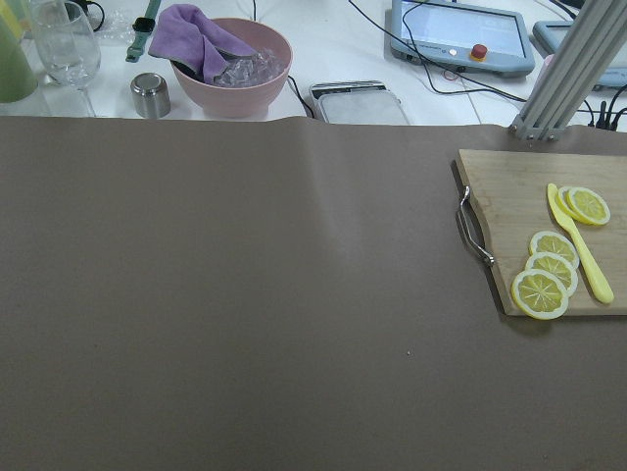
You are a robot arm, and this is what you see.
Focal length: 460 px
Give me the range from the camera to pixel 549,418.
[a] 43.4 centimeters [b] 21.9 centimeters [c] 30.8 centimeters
a
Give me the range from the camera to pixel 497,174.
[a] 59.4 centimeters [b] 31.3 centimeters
a
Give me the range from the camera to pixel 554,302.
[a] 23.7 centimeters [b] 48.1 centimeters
b
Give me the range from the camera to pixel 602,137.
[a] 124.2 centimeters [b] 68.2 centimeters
b
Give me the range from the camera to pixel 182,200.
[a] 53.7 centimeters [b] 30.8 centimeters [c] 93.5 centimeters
a
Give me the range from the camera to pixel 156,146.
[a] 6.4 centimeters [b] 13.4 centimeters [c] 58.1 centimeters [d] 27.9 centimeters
c
